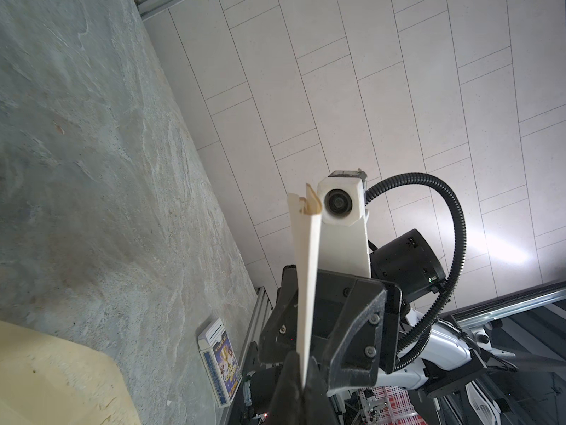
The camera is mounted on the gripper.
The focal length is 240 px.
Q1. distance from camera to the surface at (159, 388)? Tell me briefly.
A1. From the lens, the surface at (159, 388) is about 0.265 metres away.

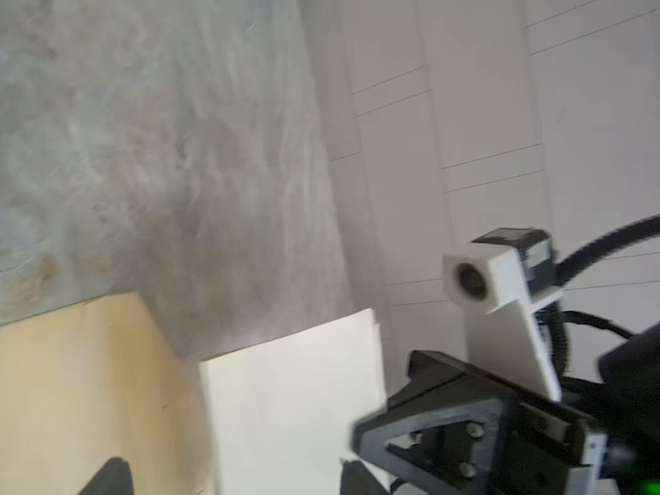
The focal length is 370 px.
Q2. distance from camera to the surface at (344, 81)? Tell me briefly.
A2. From the lens, the surface at (344, 81) is about 0.719 metres away.

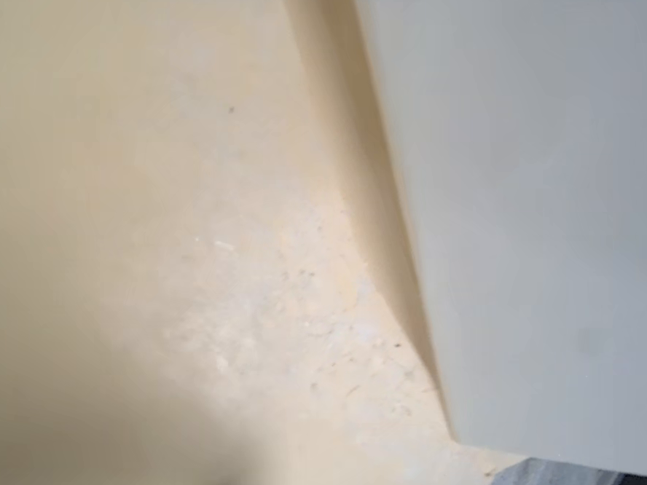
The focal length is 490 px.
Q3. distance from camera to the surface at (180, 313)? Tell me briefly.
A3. From the lens, the surface at (180, 313) is about 0.090 metres away.

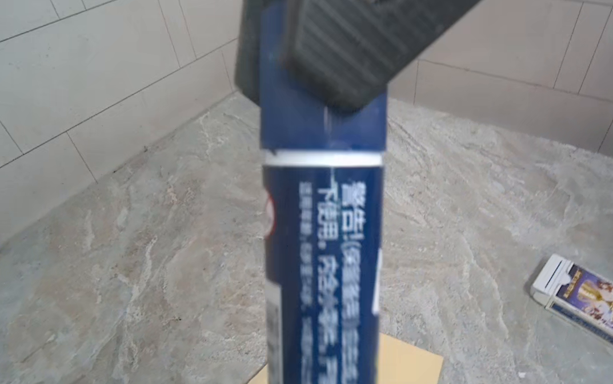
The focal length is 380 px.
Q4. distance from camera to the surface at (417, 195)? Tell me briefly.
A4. From the lens, the surface at (417, 195) is about 0.524 metres away.

